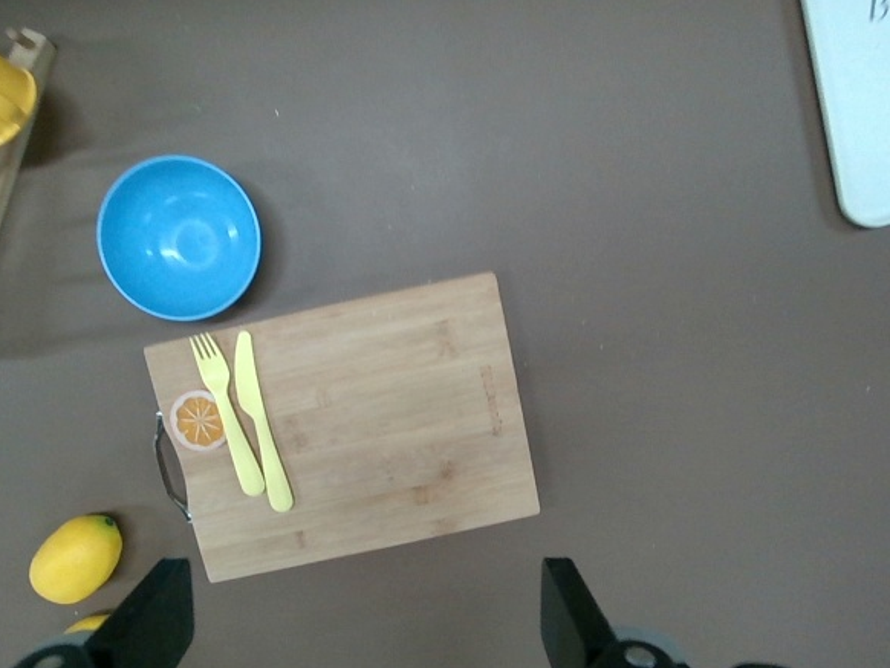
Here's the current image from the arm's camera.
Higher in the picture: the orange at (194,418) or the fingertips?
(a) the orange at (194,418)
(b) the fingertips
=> a
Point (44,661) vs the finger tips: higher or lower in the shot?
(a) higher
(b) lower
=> b
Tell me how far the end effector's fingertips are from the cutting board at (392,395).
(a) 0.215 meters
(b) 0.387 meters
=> b
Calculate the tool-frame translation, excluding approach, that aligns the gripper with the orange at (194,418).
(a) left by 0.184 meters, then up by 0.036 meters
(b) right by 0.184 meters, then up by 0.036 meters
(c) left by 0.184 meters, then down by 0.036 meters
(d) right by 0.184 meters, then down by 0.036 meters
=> c
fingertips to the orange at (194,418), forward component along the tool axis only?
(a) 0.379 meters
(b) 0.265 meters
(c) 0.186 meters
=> a
